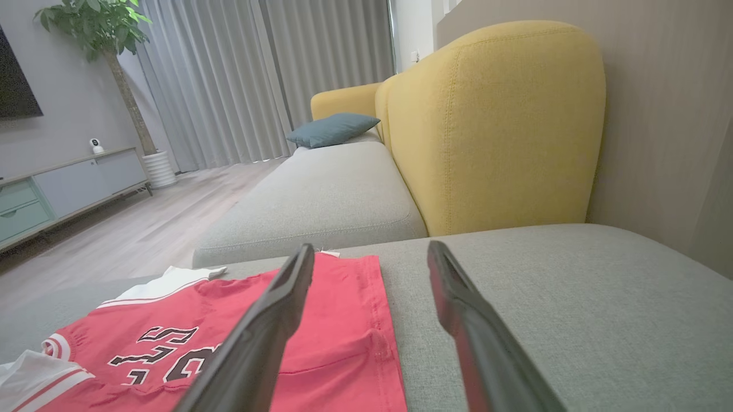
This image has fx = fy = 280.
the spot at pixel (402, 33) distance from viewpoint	258.3 cm
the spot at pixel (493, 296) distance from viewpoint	30.1 cm
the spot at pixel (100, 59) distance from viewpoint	271.1 cm
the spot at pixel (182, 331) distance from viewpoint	31.2 cm
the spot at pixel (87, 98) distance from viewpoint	254.1 cm
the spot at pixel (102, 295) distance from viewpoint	44.1 cm
